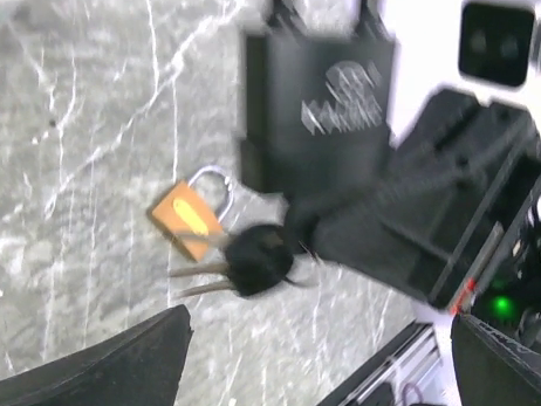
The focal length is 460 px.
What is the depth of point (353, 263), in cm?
18.4
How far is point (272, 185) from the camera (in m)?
0.139
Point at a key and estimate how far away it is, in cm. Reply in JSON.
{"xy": [258, 262], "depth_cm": 17.3}
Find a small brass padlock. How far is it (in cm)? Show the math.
Position in the image: (182, 213)
Edges: (176, 185), (222, 230)
Span in pixels = sqrt((222 - 176)^2 + (230 - 185)^2) = 64 px
Actual span ≈ 6.4 cm
Depth = focal length * actual span / span in pixels = 460 * 6.4 / 64 = 46.0 cm
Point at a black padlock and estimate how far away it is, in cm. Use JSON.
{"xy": [317, 88], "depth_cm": 13.3}
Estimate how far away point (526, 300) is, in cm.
30.4
